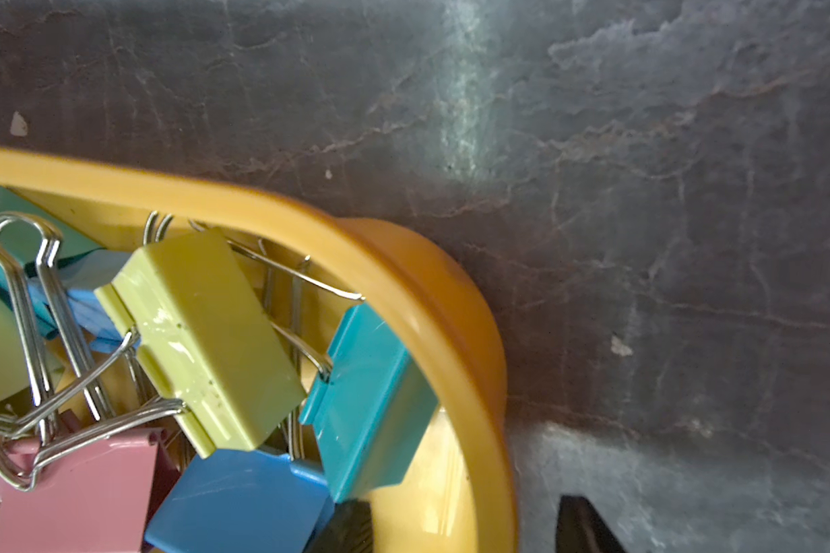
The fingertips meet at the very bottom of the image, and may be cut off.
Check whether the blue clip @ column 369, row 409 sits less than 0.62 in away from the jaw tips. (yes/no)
no

